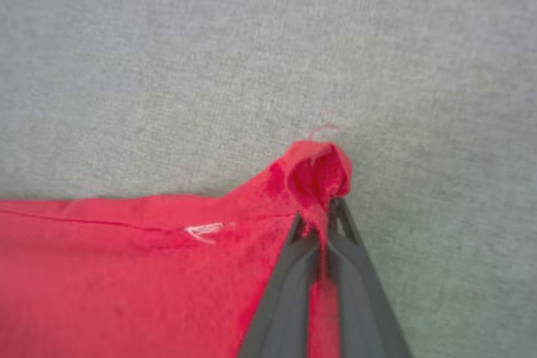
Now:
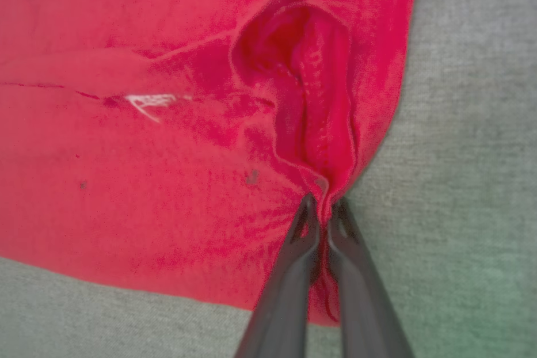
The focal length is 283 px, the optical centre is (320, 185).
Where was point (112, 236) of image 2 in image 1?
out of view
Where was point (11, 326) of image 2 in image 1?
out of view
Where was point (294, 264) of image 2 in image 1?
on the gripper
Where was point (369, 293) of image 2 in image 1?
on the gripper
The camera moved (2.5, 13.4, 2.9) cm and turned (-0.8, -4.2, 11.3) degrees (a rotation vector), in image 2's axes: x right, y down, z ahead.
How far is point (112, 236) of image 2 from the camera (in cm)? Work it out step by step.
Same point in image 1: out of view, so can't triangulate
Depth by eye ≈ 11.4 cm
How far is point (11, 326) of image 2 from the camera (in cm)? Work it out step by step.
Same point in image 1: out of view, so can't triangulate
Depth by eye ≈ 14.4 cm
